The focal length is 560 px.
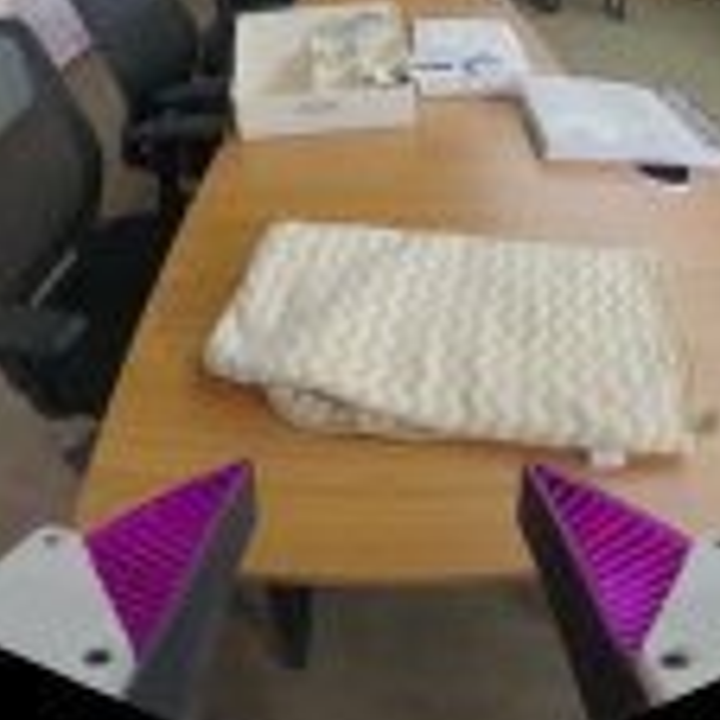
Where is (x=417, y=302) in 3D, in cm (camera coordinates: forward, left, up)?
(39.8, -4.1, 4.1)

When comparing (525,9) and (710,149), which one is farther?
(525,9)

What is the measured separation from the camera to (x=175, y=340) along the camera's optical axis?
418mm

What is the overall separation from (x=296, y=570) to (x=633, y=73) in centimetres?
320.7

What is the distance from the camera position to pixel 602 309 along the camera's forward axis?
0.386 meters

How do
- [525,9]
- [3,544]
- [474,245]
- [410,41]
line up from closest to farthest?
[474,245]
[410,41]
[3,544]
[525,9]

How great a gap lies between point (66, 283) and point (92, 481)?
77.8 cm

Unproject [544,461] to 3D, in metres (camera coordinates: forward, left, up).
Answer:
(0.338, -0.115, -0.068)

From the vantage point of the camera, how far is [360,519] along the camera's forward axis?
323 millimetres

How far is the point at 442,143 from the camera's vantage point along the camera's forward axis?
0.597 metres

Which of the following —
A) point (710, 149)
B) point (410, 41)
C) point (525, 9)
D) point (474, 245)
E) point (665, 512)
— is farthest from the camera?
point (525, 9)

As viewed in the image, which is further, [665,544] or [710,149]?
[710,149]

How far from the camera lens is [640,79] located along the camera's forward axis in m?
2.480

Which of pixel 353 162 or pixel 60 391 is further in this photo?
pixel 60 391

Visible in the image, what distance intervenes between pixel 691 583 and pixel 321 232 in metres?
0.404

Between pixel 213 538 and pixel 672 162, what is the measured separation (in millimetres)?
642

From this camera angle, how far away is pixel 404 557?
30.6 centimetres

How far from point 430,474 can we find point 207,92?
42.03 inches

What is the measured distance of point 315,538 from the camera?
12.46 inches

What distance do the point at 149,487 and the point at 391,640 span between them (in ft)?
2.508

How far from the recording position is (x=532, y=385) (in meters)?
0.345

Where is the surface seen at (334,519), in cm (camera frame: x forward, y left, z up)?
(32.4, 1.6, -9.6)

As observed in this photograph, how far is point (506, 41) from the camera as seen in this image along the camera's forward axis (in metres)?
0.812
